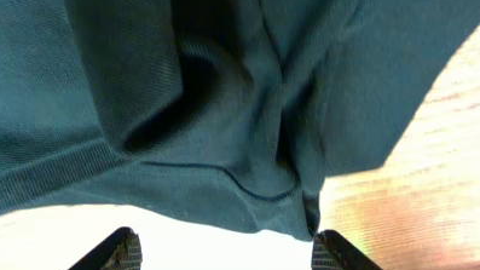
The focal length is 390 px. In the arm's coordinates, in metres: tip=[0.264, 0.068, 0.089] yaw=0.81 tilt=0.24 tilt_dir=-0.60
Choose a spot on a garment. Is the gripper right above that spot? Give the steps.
Garment: at (165, 52)
Where the gripper would land: (219, 130)
Offset right in the picture ~ -0.016 m
Offset up in the picture ~ 0.028 m
Picture right, in the arm's axes = (cos(yaw), sin(yaw)) = (cos(0.81), sin(0.81)) = (0.689, 0.724)
Picture up, in the arm's axes = (-sin(yaw), cos(yaw)) = (-0.724, 0.689)
Move = offset right * picture right + offset up * picture up = -0.016 * (0.689, 0.724) + 0.028 * (-0.724, 0.689) = (-0.031, 0.008) m
Goal = tip + move = (0.264, 0.068) + (-0.031, 0.008) = (0.233, 0.076) m
Distance to move = sqrt((-0.031)**2 + 0.008**2) = 0.032 m
Lined up (within 0.02 m)? 0.032 >= 0.02, so no
